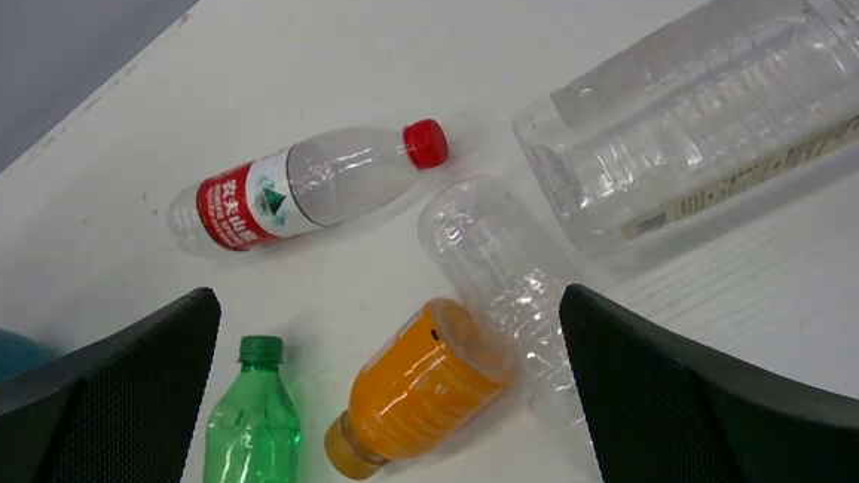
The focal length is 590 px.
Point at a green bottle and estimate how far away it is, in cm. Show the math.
Pixel: (247, 456)
Endpoints: (205, 446), (301, 450)
Apparent size = √((301 - 205)² + (450 - 446)²) = 96 px
Physical size ≈ 6.3 cm
Depth = focal length × physical size / apparent size = 590 × 6.3 / 96 = 38.7 cm
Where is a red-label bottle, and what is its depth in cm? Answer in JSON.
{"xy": [296, 186], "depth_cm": 39.8}
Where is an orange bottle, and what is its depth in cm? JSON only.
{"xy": [413, 390], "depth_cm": 31.2}
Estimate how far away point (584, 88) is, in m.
0.304
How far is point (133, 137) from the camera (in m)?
0.606
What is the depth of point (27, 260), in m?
0.642
